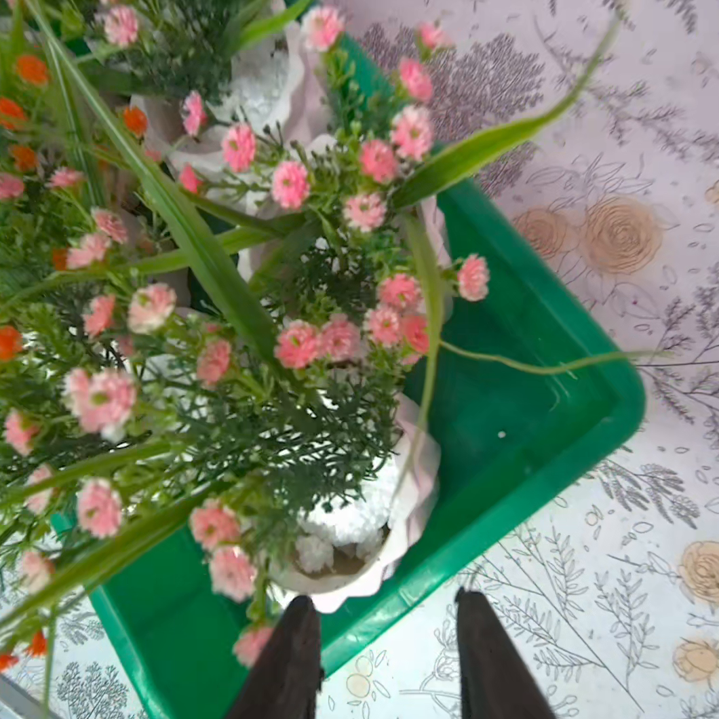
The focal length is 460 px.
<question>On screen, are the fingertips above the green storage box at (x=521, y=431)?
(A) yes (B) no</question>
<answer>B</answer>
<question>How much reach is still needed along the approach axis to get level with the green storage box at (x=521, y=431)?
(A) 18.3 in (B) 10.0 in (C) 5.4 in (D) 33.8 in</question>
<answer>C</answer>
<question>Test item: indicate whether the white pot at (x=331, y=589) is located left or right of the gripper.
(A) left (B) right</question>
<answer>A</answer>
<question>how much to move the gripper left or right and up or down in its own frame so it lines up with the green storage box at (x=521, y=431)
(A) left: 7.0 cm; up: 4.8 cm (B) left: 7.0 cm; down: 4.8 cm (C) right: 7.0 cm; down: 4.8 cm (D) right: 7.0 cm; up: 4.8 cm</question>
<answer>C</answer>
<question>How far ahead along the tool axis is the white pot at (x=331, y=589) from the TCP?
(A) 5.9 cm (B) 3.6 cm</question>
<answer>A</answer>
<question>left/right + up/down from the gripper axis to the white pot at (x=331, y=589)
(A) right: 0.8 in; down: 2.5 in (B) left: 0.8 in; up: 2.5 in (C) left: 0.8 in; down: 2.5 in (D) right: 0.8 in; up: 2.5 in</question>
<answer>C</answer>
